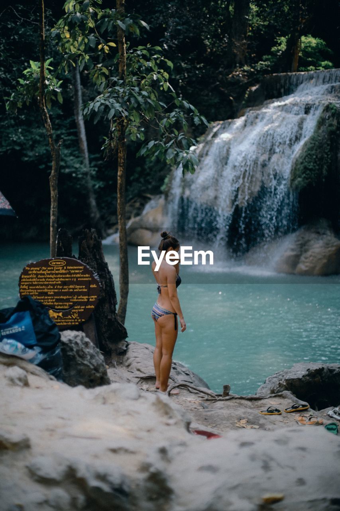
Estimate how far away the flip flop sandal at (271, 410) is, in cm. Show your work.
Edge pixels: (259, 412), (281, 412)
True span ≈ 20.5 cm
Apparent span = 281 - 259 = 22 px
Focal length ≈ 470 px
Depth = focal length × true span / apparent span = 470 × 20.5 / 22 = 438.0 cm
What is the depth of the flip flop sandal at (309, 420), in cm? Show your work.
Edge pixels: (296, 419), (323, 421)
True span ≈ 23.6 cm
Apparent span = √((323 - 296)² + (421 - 419)²) = 27 px
Depth = focal length × true span / apparent span = 470 × 23.6 / 27 = 410.8 cm
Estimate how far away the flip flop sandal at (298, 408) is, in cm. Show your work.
Edge pixels: (284, 409), (309, 406)
True span ≈ 23.3 cm
Apparent span = √((309 - 284)² + (409 - 406)²) = 25 px
Depth = focal length × true span / apparent span = 470 × 23.3 / 25 = 438.0 cm
